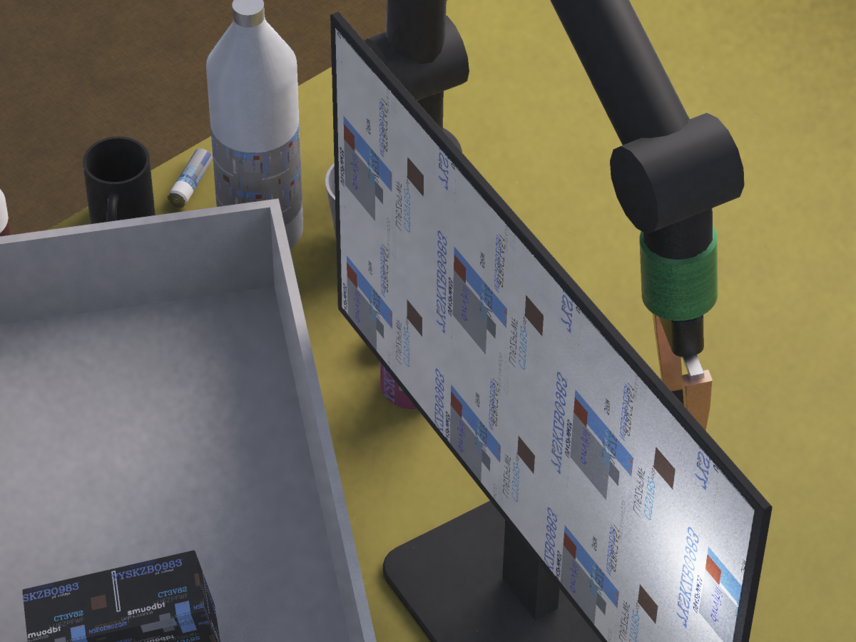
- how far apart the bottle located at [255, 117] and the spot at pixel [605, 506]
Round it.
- 2 ft.
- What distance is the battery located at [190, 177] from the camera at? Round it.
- 9 ft.
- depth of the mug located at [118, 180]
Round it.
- 9 ft.
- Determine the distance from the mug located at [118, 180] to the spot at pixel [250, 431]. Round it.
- 1 ft.
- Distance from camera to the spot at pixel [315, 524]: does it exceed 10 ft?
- No.
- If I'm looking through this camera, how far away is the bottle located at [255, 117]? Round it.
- 9 ft.
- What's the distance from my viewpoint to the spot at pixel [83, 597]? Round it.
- 8 ft.
